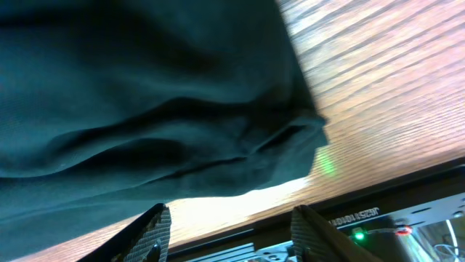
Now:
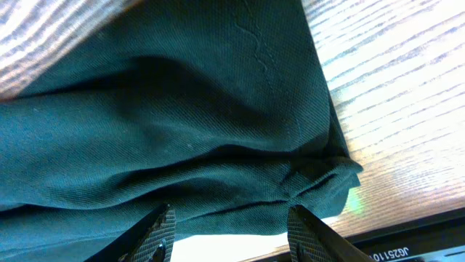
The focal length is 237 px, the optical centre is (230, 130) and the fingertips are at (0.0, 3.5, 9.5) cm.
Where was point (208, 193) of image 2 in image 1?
[163, 154]
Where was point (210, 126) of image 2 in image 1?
[157, 76]
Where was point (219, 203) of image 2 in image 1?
[176, 164]
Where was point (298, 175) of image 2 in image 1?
[257, 129]
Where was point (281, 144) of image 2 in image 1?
[236, 94]
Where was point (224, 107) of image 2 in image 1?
[168, 50]
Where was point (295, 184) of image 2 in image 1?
[253, 138]
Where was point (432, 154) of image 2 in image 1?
[402, 111]
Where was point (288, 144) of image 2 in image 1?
[243, 94]
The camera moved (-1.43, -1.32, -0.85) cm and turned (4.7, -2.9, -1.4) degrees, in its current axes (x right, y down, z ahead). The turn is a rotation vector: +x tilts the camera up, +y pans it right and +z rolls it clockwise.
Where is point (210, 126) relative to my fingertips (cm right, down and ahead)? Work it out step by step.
In image 1: (157, 76)
Lens distortion: small
Without the rotation = (157, 76) rotated by (-4.7, 2.9, 1.4) degrees = (172, 95)
Parallax in x = 172 - 210 = -38 px
Pixels from centre = 172 - 230 = -58 px
Depth = (focal length · move right - pixels from centre · move ahead) / parallax = (237 · (-1.43) - (-58) · (-0.85)) / (-38) = (-338.91 - 49.3) / (-38) = -388.21 / (-38) = 10.2 cm
Right of the camera = (x - centre x) · depth / focal length = (210 - 230) · 10.2 / 237 = -0.9 cm
Down from the camera = (y - centre y) · depth / focal length = (126 - 130) · 10.2 / 237 = -0.2 cm
Offset = (right, down, depth) - fingertips = (-0.9, -0.2, 10.2) - (0.0, 3.5, 9.5) = (-0.9, -3.7, 0.7) cm
Between the fingers? no
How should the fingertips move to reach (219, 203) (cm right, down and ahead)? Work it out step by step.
In image 1: (176, 164)
Lens distortion: small
Without the rotation = (176, 164) rotated by (-4.7, 2.9, 1.4) degrees = (187, 182)
Parallax in x = 187 - 219 = -32 px
Pixels from centre = 187 - 230 = -43 px
Depth = (focal length · move right - pixels from centre · move ahead) / parallax = (237 · (-1.43) - (-43) · (-0.85)) / (-32) = (-338.91 - 36.55) / (-32) = -375.46 / (-32) = 11.7 cm
Right of the camera = (x - centre x) · depth / focal length = (219 - 230) · 11.7 / 237 = -0.5 cm
Down from the camera = (y - centre y) · depth / focal length = (203 - 130) · 11.7 / 237 = 3.6 cm
Offset = (right, down, depth) - fingertips = (-0.5, 3.6, 11.7) - (0.0, 3.5, 9.5) = (-0.5, 0.1, 2.2) cm
Between the fingers? no
